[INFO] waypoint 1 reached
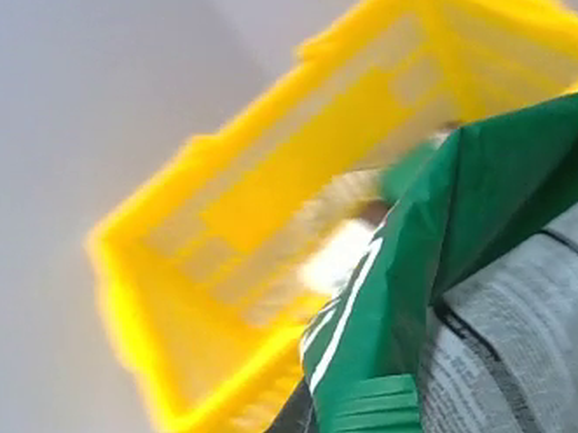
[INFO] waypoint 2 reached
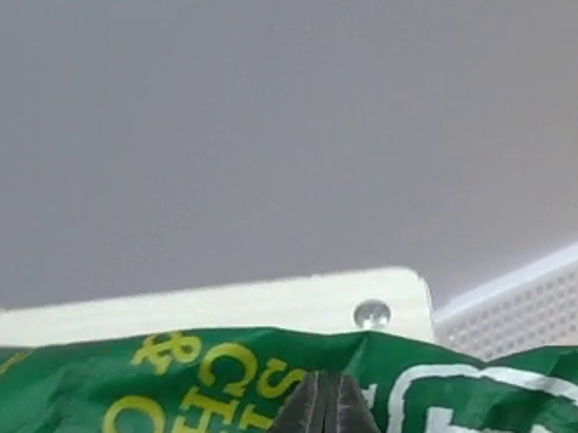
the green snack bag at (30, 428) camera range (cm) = 15.9
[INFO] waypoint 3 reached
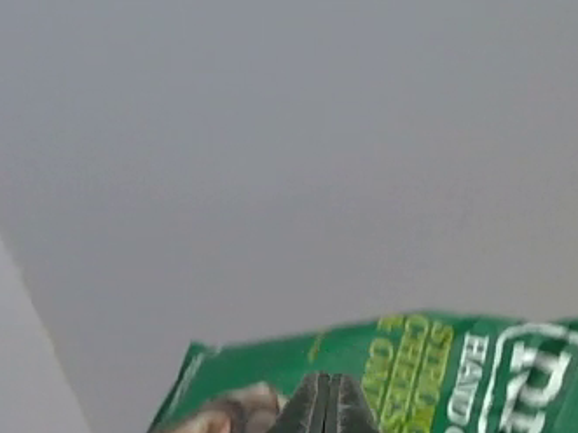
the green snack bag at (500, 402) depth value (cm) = 28.8
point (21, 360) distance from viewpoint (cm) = 51.3
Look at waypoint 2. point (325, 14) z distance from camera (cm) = 35.8
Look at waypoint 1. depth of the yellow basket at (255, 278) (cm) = 80.4
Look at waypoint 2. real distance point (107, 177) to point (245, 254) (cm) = 10.2
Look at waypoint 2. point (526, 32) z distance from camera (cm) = 40.0
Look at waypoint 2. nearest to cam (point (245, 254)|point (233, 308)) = point (233, 308)
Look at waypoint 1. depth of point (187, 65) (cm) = 84.4
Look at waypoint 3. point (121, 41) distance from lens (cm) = 46.6
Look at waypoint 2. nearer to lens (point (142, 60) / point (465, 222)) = point (142, 60)
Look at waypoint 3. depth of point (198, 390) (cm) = 32.4
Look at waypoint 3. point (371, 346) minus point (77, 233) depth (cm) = -21.5
